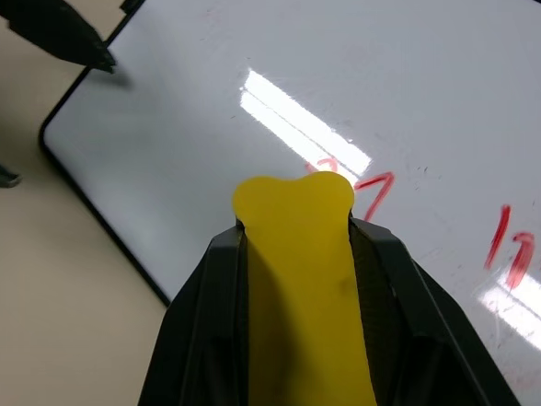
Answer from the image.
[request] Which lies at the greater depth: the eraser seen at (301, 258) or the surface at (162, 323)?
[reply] eraser seen at (301, 258)
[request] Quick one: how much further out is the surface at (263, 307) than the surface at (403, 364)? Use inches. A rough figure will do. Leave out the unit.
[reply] 1
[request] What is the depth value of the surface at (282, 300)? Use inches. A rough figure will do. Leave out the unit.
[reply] 4
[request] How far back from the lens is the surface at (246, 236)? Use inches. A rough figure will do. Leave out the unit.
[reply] 4
